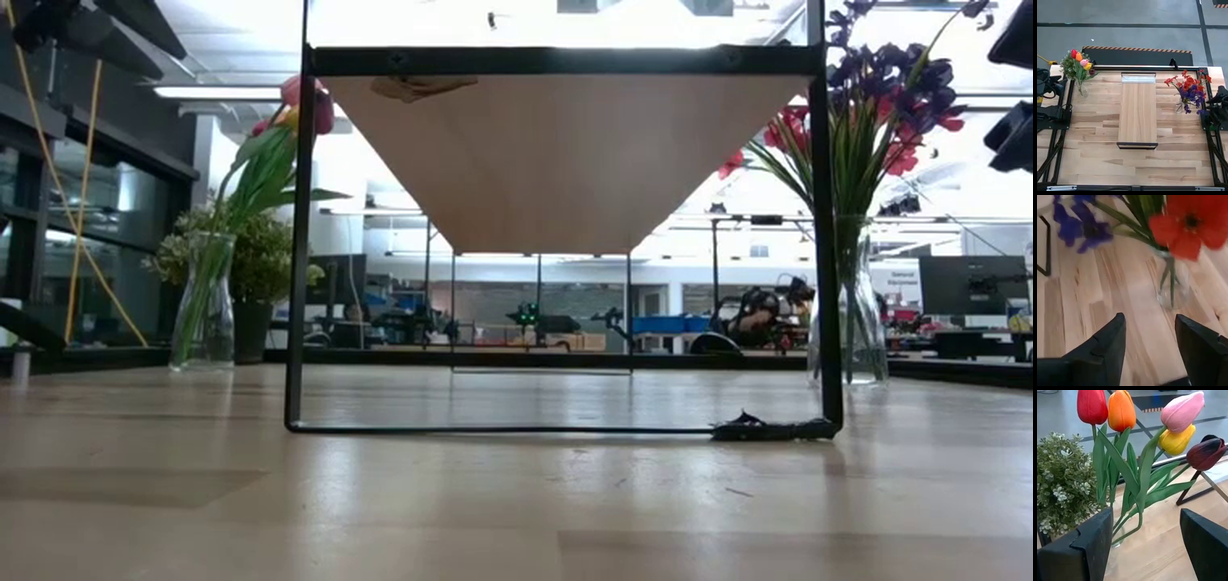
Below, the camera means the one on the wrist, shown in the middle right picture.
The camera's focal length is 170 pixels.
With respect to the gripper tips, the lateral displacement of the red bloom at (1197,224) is 16 mm right.
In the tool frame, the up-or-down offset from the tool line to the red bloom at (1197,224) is 56 mm up.
